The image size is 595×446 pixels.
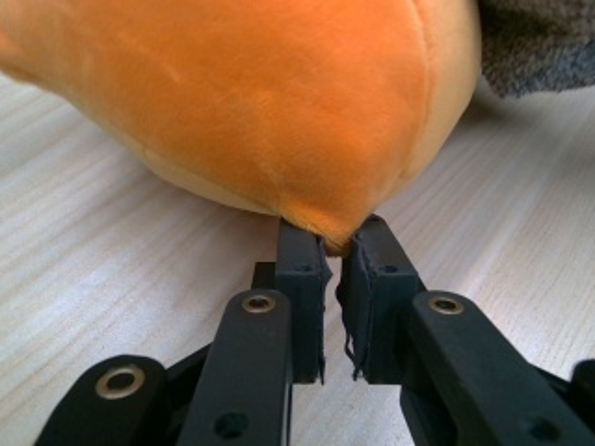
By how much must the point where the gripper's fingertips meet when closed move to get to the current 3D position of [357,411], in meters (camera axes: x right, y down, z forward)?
(0.008, 0.048, 0.002)

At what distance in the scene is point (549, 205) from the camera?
0.556 feet

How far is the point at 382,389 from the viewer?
11.9cm

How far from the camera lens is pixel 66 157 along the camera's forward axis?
0.503 feet

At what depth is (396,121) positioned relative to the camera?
3.63 inches

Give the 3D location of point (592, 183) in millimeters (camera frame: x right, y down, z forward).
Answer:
(132, -18, 181)

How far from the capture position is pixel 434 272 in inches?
5.67

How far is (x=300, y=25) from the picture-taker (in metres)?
0.09

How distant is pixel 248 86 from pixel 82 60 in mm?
43

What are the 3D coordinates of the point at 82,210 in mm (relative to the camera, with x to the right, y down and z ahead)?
(-76, -4, 141)

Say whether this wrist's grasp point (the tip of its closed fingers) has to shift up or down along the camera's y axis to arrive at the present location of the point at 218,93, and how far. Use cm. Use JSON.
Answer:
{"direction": "up", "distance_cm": 3.6}

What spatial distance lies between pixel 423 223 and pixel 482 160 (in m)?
0.05

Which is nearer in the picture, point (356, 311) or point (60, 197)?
point (356, 311)

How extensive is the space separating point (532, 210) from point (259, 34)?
137mm

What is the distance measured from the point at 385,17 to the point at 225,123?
4.4 cm

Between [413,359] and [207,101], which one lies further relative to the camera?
[207,101]

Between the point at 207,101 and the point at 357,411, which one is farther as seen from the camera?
the point at 357,411

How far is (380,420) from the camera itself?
0.376ft

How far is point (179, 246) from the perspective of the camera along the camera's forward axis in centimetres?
13.8

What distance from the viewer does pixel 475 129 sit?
0.19m

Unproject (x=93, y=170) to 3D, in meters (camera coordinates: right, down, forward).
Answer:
(-0.077, -0.020, 0.151)

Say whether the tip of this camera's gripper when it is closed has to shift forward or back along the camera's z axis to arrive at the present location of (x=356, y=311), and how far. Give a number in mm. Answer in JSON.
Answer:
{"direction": "back", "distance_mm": 31}

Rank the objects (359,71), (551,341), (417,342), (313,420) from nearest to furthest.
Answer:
(417,342) → (359,71) → (313,420) → (551,341)

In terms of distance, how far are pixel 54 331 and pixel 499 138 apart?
0.20 m

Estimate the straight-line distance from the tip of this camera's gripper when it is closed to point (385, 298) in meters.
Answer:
0.04

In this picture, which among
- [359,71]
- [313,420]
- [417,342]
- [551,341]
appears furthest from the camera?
[551,341]

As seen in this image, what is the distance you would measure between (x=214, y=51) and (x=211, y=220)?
0.07 meters
